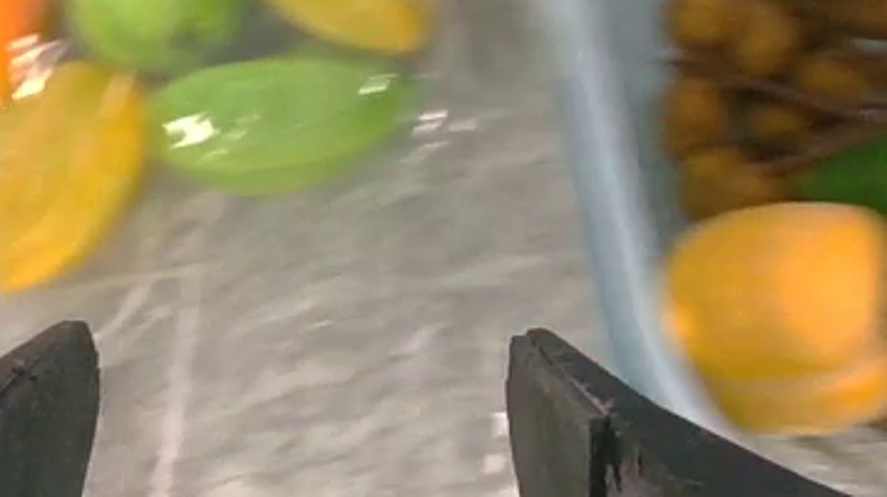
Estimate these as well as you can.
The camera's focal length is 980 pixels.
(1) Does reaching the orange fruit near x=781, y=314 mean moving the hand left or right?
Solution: right
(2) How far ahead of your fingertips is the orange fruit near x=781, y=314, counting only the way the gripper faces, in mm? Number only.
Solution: 50
